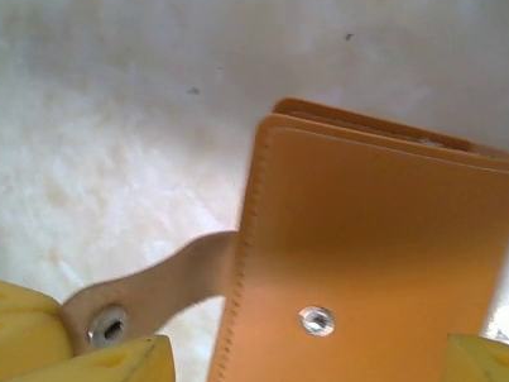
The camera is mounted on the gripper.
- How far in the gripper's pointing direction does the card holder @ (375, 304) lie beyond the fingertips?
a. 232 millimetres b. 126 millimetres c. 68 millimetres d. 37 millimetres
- d. 37 millimetres
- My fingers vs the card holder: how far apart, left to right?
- right by 19 millimetres
